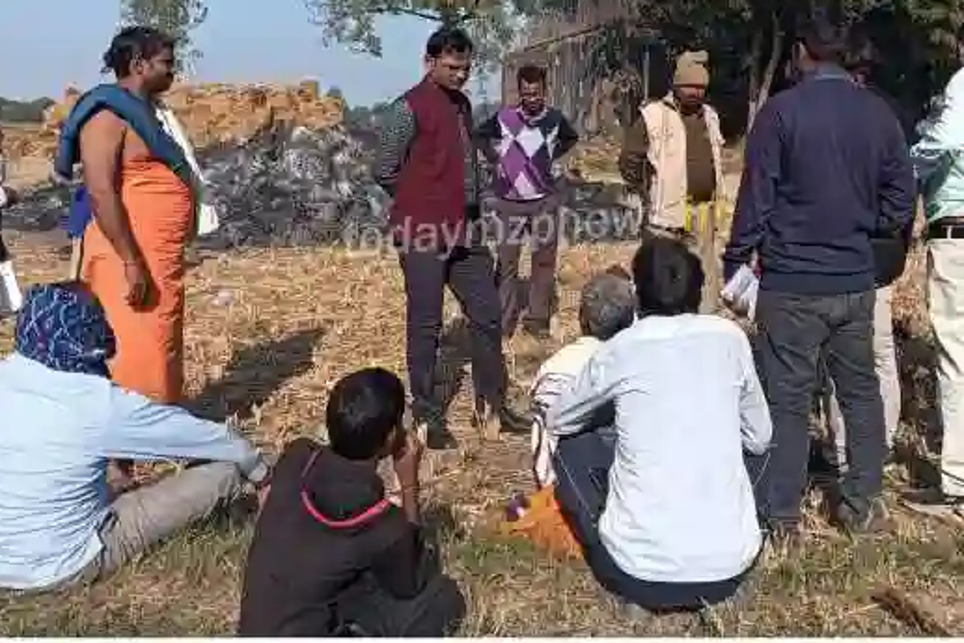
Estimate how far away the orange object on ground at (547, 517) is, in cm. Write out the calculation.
Edge pixels: (544, 486), (577, 558)
Real size ≈ 27.7 cm
Size in pixels = √((577 - 544)² + (558 - 486)²) = 79 px
Focal length ≈ 1210 px
Depth = focal length × real size / size in pixels = 1210 × 27.7 / 79 = 424.3 cm
